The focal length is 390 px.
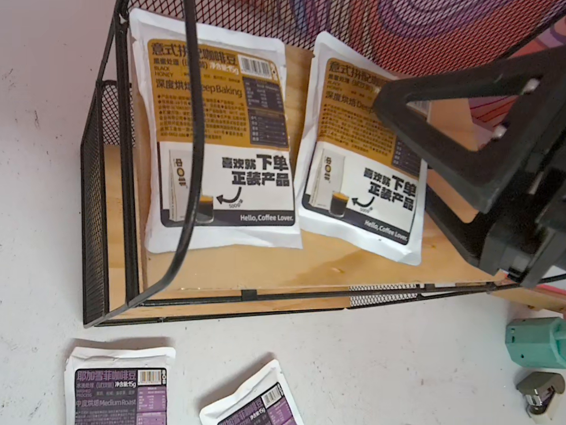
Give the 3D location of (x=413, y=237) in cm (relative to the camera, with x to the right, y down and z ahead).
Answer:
(7.8, 1.7, 27.7)

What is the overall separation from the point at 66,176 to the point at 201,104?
26.1cm

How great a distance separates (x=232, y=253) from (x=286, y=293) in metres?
0.046

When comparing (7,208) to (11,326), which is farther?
(7,208)

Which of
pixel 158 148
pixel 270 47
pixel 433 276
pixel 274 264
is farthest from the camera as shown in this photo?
pixel 433 276

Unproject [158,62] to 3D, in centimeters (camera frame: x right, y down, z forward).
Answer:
(-6.5, -7.3, 20.1)

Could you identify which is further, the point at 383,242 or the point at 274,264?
the point at 383,242

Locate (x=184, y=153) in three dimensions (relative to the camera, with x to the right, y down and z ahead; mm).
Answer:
(-49, -28, 192)

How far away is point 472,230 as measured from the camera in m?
0.273

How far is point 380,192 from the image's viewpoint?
0.869 feet

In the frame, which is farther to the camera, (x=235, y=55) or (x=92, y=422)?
(x=92, y=422)

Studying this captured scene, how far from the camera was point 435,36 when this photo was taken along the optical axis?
615 millimetres

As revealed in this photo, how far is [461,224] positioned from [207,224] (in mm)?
165

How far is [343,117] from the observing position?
259 millimetres

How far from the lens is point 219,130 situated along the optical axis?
207 mm

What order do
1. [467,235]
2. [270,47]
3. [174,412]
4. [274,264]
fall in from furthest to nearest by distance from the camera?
[174,412], [467,235], [270,47], [274,264]

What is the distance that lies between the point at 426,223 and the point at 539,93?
0.115m

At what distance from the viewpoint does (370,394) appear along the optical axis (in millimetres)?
461

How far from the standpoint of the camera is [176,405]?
1.070 feet

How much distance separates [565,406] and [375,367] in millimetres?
363

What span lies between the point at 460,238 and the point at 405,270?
0.114 feet

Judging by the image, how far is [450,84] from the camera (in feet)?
0.767

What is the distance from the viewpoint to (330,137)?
0.251 m
